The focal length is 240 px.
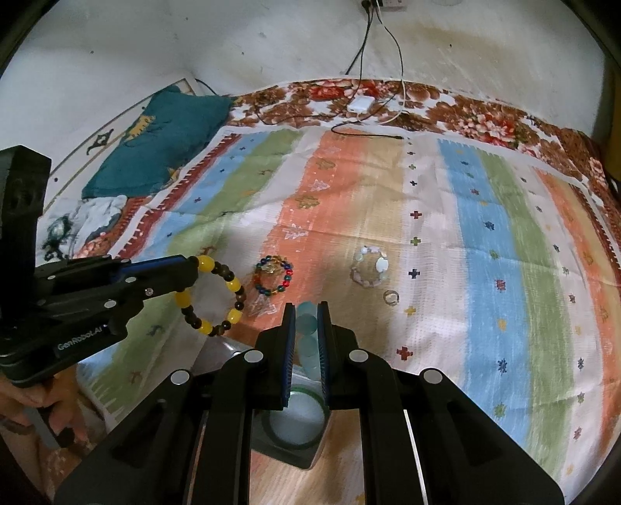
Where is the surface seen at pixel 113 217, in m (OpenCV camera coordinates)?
(-0.565, -0.106, 0.507)

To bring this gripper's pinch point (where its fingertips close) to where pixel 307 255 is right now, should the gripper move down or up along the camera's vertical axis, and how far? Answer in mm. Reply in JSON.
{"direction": "up", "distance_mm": 36}

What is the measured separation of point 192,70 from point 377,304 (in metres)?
1.360

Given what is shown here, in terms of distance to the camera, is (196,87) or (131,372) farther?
(196,87)

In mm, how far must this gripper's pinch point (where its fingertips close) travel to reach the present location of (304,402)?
154

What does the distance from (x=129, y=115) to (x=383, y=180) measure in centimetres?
101.9

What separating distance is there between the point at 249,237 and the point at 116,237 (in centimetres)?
39.7

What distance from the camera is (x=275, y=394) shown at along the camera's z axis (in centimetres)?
6.5

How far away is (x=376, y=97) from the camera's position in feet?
2.379

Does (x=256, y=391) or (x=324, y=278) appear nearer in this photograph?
(x=256, y=391)

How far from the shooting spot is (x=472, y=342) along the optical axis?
0.230m

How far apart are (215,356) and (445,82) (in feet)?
3.562

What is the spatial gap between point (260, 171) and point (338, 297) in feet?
1.208

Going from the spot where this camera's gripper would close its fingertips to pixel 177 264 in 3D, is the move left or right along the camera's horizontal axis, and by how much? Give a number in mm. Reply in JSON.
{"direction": "left", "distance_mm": 88}

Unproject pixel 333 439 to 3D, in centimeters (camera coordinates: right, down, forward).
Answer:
(2.4, 18.8, 18.9)

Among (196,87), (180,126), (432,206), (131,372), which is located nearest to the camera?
(131,372)

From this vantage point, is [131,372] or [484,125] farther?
[484,125]

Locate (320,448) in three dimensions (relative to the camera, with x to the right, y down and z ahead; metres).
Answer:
(0.009, 0.164, 0.152)

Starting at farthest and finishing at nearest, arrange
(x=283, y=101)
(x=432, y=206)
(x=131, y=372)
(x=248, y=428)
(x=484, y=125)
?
(x=283, y=101) > (x=484, y=125) > (x=432, y=206) > (x=131, y=372) > (x=248, y=428)

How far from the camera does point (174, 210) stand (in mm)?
493

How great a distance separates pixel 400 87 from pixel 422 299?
821 mm

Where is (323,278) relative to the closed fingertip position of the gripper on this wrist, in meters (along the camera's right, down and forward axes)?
(0.018, -0.004, 0.197)

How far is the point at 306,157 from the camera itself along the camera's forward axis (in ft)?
1.747

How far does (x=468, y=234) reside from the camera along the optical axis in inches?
12.85

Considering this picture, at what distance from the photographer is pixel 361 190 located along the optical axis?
43.1 cm

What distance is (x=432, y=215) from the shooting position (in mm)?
364

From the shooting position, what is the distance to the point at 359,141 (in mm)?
551
